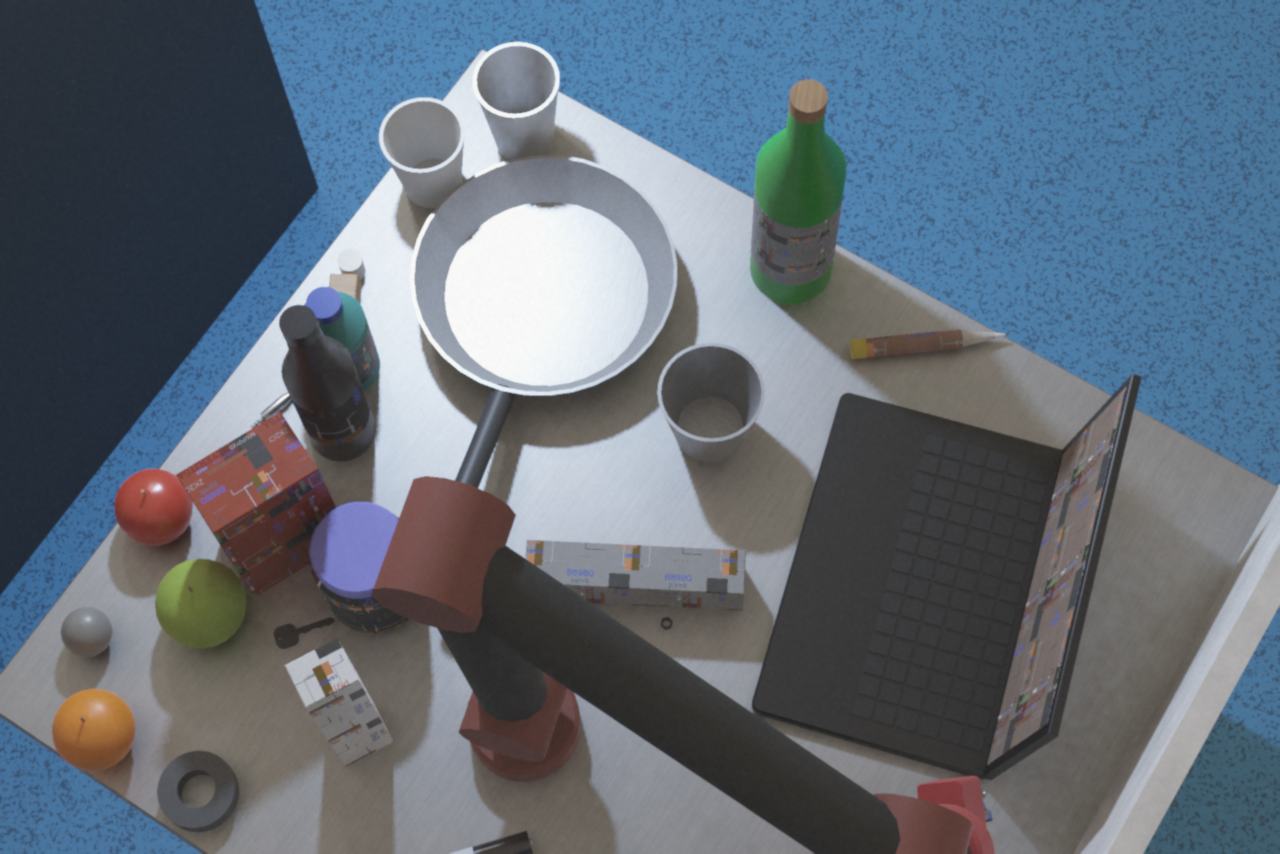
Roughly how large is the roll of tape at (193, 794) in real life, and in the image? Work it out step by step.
Physical size ≈ 6.4 cm
Edges: (169, 819), (226, 763)
Size in the image = √((226 − 169)² + (819 − 763)²) = 80 px
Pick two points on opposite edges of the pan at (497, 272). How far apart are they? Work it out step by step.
Physical size ≈ 22.0 cm
Edges: (440, 202), (589, 385)
Size in the image = √((589 − 440)² + (385 − 202)²) = 236 px
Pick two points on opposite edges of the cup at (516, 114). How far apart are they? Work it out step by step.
Physical size ≈ 10.5 cm
Edges: (516, 43), (516, 157)
Size in the image = 157 − 43 = 114 px
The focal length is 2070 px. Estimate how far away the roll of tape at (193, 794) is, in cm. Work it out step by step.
Distance = focal length × physical size ÷ size in the image = 2070 × 6.4 ÷ 80 = 165.6 cm
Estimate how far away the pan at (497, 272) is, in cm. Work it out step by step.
Distance = focal length × physical size ÷ size in the image = 2070 × 22.0 ÷ 236 = 193.0 cm
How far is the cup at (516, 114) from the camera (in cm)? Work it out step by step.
Distance = focal length × physical size ÷ size in the image = 2070 × 10.5 ÷ 114 = 190.7 cm
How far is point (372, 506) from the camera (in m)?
1.711
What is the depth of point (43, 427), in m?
2.334
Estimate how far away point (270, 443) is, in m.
1.668
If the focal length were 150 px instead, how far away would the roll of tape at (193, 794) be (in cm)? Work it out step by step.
Distance = focal length × physical size ÷ size in the image = 150 × 6.4 ÷ 80 = 12.0 cm
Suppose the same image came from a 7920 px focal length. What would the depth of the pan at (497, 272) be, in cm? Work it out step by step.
Distance = focal length × physical size ÷ size in the image = 7920 × 22.0 ÷ 236 = 738.3 cm
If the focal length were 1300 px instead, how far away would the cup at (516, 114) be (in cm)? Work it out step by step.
Distance = focal length × physical size ÷ size in the image = 1300 × 10.5 ÷ 114 = 119.7 cm
